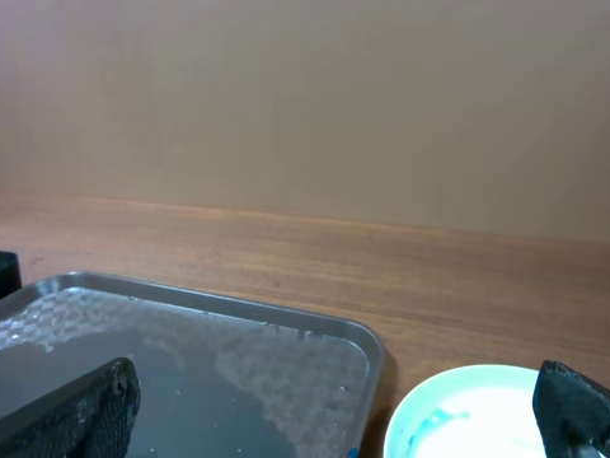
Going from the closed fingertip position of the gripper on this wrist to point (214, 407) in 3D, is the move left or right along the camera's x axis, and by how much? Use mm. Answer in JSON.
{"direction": "left", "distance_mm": 77}

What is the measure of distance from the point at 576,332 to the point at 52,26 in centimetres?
82.5

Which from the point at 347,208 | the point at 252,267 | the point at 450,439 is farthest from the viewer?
the point at 347,208

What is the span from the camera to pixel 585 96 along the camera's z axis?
47.7 centimetres

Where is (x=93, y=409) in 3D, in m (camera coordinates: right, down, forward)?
(-0.040, 0.034, 0.081)

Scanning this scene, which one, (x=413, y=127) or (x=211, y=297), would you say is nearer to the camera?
(x=211, y=297)

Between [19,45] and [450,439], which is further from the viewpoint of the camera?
[19,45]

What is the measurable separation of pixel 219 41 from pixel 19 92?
395 millimetres

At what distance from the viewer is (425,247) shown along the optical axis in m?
0.55

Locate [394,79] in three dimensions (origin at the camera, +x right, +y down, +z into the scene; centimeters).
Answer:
(12.0, -19.9, 53.9)

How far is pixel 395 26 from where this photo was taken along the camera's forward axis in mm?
511

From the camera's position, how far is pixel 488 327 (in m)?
0.40

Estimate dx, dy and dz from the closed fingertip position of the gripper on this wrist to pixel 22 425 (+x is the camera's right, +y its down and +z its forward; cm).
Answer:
(-5.0, -0.4, -2.8)

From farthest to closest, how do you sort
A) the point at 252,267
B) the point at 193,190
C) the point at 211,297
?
the point at 193,190, the point at 252,267, the point at 211,297

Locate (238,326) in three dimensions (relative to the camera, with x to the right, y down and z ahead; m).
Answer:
(-0.065, 0.097, 0.416)

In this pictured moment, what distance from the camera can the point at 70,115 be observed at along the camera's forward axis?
0.73m

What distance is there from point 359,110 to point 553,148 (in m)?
0.26

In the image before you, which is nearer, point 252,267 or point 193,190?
point 252,267

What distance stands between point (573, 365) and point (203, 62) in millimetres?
592

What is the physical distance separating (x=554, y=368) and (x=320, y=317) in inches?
12.64

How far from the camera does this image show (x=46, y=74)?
706 millimetres

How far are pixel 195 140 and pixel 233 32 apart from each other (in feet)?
0.58

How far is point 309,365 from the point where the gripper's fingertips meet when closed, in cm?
27.8

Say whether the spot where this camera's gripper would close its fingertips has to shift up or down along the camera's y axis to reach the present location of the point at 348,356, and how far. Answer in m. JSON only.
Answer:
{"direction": "down", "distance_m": 0.079}

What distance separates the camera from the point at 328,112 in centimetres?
58.6

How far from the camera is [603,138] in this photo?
19.24 inches

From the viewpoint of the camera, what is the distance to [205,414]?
1.049 feet
